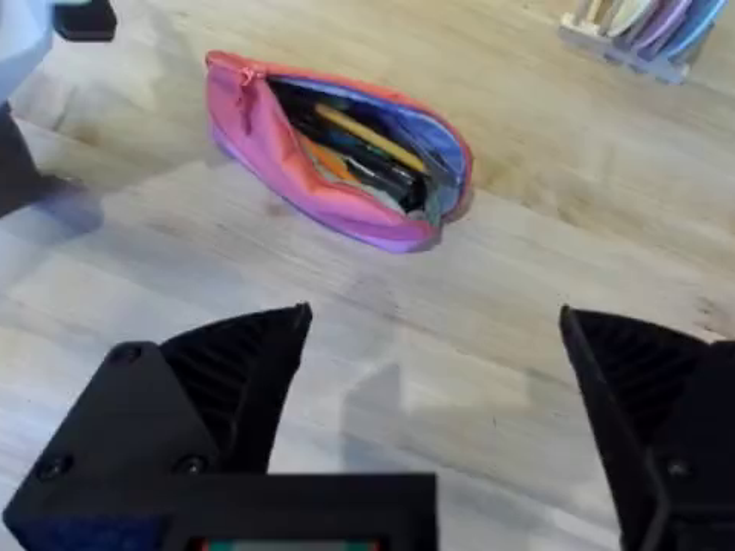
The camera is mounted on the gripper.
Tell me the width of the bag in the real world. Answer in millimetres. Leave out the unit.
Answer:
103
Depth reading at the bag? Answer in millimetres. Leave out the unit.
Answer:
458
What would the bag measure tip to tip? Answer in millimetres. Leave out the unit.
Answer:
218
